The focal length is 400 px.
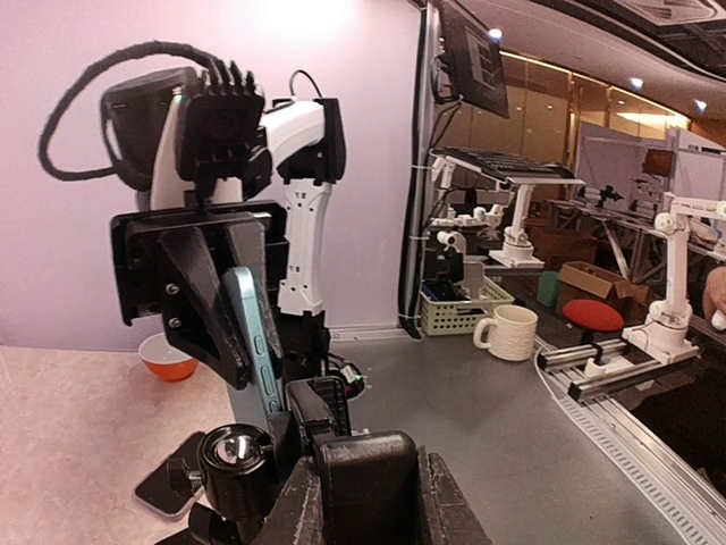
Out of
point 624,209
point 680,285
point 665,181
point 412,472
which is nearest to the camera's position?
point 412,472

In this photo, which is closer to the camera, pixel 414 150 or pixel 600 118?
pixel 414 150

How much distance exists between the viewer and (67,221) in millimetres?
659

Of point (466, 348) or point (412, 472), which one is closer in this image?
point (412, 472)

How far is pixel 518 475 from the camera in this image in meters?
0.46

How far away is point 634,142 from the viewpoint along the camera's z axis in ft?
10.49

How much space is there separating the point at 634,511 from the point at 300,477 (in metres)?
0.54

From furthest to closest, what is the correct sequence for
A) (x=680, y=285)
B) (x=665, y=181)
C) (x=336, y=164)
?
1. (x=665, y=181)
2. (x=680, y=285)
3. (x=336, y=164)

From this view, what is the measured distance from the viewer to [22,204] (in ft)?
2.03

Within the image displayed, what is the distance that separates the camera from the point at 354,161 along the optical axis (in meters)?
0.77

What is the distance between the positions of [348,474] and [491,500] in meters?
0.45

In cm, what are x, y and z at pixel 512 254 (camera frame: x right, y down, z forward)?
(51.4, -6.3, 133.2)

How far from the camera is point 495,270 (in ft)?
4.19

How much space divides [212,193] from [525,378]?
679mm

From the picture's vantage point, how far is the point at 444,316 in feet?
2.73

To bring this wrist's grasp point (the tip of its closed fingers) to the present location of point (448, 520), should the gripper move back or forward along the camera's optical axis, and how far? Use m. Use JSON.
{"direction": "back", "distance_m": 0.030}

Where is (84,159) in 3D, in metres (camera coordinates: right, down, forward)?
(-0.546, -0.221, 0.628)

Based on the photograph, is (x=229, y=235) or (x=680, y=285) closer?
(x=229, y=235)

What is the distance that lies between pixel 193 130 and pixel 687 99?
595.9 centimetres

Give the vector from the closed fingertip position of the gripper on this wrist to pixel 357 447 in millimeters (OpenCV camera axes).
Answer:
(-3, -11, -10)

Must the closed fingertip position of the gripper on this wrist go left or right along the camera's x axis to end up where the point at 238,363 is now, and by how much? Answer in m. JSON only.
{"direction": "left", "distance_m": 0.050}

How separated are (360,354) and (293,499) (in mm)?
705

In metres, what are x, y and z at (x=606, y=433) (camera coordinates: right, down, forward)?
(0.392, 0.259, 0.532)

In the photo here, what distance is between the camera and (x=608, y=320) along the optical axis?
1.71 m

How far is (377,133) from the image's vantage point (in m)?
0.76

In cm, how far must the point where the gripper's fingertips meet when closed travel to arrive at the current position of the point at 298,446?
3.2

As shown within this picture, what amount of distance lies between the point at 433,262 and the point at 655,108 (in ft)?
17.40
